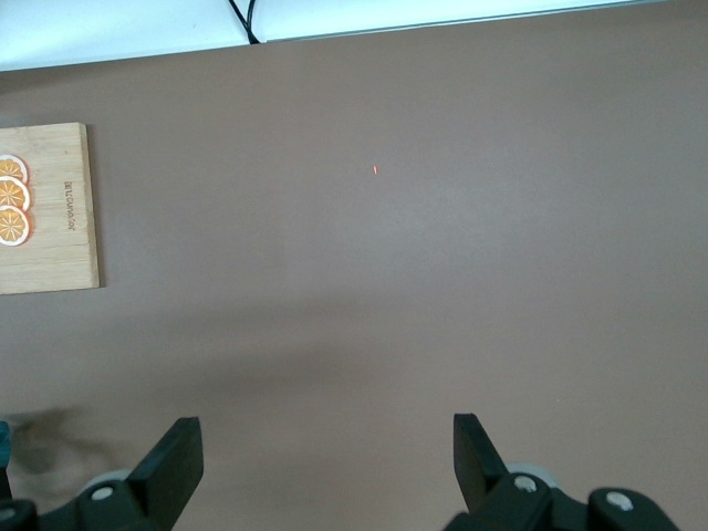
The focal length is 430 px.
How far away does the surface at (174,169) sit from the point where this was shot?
Roughly 60.8 cm.
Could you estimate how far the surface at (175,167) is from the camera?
Around 60.8 cm.
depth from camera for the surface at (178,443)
About 13.0 cm from the camera.
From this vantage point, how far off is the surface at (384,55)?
58.7 cm, roughly.
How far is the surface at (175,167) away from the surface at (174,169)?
About 0.4 cm.
